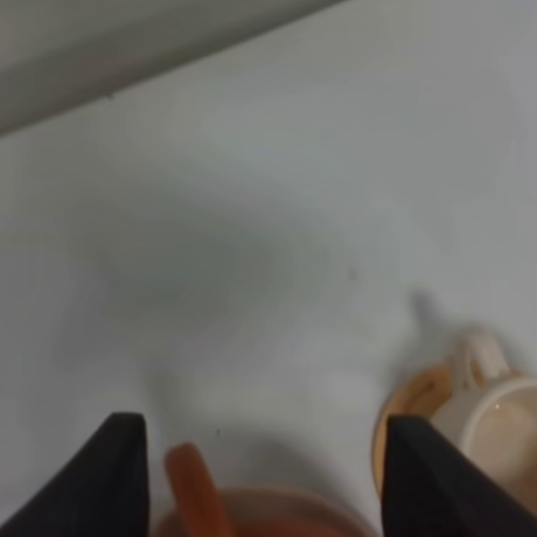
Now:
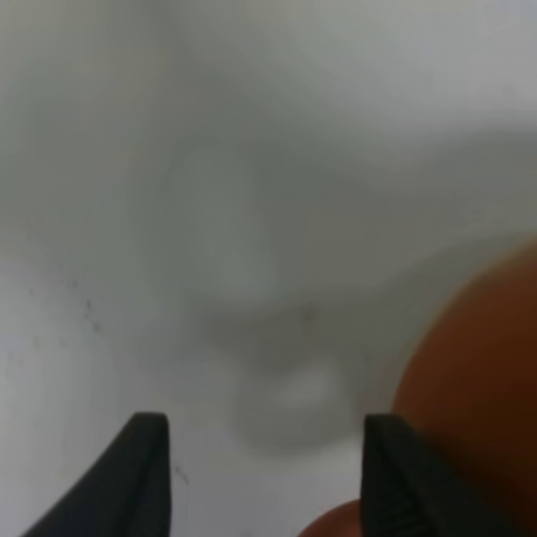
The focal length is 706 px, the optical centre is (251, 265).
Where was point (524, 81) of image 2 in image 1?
[212, 377]
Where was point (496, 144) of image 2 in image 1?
[189, 422]
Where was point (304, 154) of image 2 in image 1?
[45, 423]
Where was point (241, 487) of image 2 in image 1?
out of view
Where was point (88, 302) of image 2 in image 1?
out of view
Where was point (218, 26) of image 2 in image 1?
out of view
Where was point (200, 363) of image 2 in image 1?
out of view
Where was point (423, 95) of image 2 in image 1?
[140, 382]
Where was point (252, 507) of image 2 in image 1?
out of view
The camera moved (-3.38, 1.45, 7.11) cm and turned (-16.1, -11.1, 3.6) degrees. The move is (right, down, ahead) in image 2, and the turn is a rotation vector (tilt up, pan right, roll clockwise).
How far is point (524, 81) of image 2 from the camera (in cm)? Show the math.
Match in image 1: (212, 377)
Lens distortion: small
With the camera's turn undone = (212, 377) rotated by (16.1, 11.1, -3.6) degrees = (351, 175)
Shift in x = 351 - 524 = -173 px
Pixels from centre = 351 - 251 = 100 px
Depth = (focal length * move right - pixels from centre * move ahead) / shift = (706 * (-3.38) - 100 * 7.11) / (-173) = (-2386.28 - 711) / (-173) = -3097.28 / (-173) = 17.9 cm
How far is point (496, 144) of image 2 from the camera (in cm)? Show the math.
Match in image 1: (189, 422)
Lens distortion: small
With the camera's turn undone = (189, 422) rotated by (16.1, 11.1, -3.6) degrees = (330, 220)
Shift in x = 330 - 496 = -166 px
Pixels from centre = 330 - 251 = 79 px
Depth = (focal length * move right - pixels from centre * move ahead) / shift = (706 * (-3.38) - 79 * 7.11) / (-166) = (-2386.28 - 561.69) / (-166) = -2947.97 / (-166) = 17.8 cm
